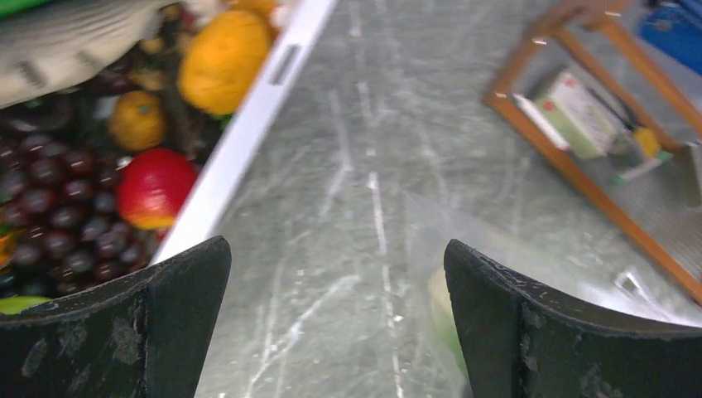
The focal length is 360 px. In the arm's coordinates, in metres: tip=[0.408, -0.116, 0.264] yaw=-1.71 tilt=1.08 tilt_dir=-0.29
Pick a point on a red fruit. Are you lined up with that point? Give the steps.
Red fruit: at (159, 176)
Going straight down, the gripper lands at: (280, 254)
Gap right in the image ≈ -0.112 m
Gap up in the image ≈ 0.062 m
Image right, in the arm's axes = (cos(yaw), sin(yaw)) = (cos(-1.71), sin(-1.71)) = (-0.139, -0.990)
Image up, in the arm's axes = (-sin(yaw), cos(yaw)) = (0.990, -0.139)
Move = gap right · image right + gap up · image up = -0.112 · (-0.139, -0.990) + 0.062 · (0.990, -0.139) = (0.077, 0.102) m
Target = tip + move = (0.408, -0.116) + (0.077, 0.102) = (0.485, -0.014) m
Distance to move = √(0.077² + 0.102²) = 0.128 m
Lined up (within 0.02 m)? 0.128 ≥ 0.02, so no
